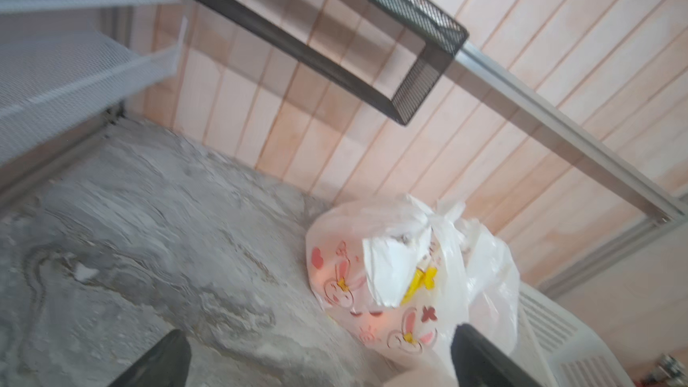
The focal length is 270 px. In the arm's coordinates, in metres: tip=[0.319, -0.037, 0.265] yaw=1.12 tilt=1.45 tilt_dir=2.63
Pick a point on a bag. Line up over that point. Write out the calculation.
Bag: at (394, 285)
Spot straight below the gripper: below the picture
Error right in the picture ≈ 0.132 m
Error up in the picture ≈ 0.124 m
Picture right, in the arm's axes = (cos(yaw), sin(yaw)) = (cos(1.12), sin(1.12)) = (0.436, 0.900)
Picture up, in the arm's axes = (-sin(yaw), cos(yaw)) = (-0.900, 0.436)
Move = error right × picture right + error up × picture up = 0.132 × (0.436, 0.900) + 0.124 × (-0.900, 0.436) = (-0.054, 0.173) m
Target = tip + move = (0.319, -0.037) + (-0.054, 0.173) = (0.265, 0.136) m
Distance to move = √((-0.054)² + 0.173²) = 0.181 m
Lined up before moving (within 0.02 m)? 0.181 ≥ 0.02, so no
